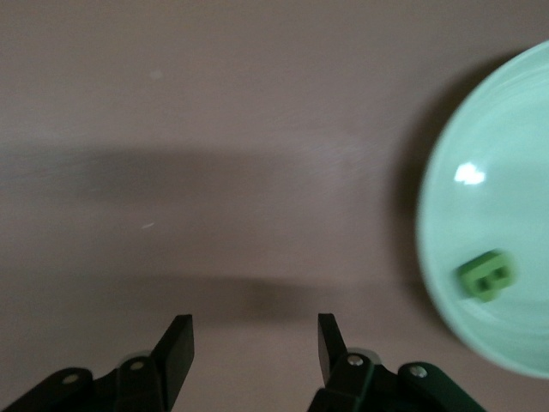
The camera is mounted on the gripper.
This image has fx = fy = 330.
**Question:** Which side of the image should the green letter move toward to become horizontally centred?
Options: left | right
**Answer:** left

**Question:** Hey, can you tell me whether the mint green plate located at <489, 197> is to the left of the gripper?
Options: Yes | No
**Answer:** No

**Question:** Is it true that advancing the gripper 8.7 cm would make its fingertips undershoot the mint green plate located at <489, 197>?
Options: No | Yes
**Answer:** No

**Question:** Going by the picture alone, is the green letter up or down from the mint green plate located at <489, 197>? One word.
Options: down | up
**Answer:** down

